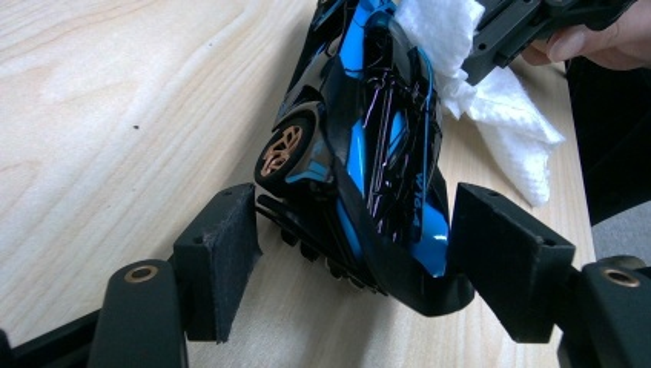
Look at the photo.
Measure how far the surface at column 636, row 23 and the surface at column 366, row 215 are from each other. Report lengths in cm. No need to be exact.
19 cm.
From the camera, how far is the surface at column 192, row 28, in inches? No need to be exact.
6 in.
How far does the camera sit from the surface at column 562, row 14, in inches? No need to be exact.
5 in.
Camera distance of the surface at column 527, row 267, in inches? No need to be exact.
3 in.
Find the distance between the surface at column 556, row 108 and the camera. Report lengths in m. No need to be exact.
0.25 m.
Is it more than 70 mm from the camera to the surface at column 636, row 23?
Yes.
